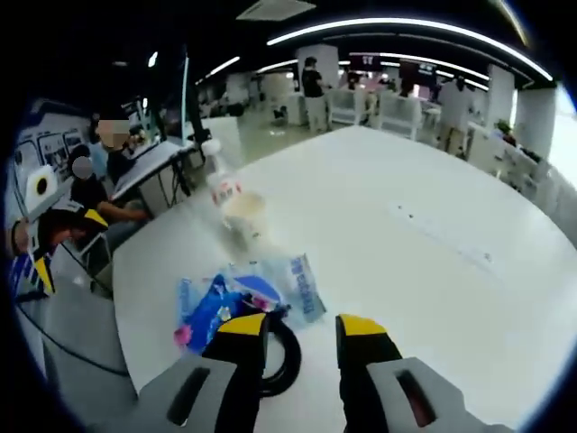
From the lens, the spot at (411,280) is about 252 millimeters away.
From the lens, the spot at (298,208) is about 408 millimeters away.
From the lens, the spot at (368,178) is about 475 millimeters away.
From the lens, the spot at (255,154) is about 2488 millimeters away.
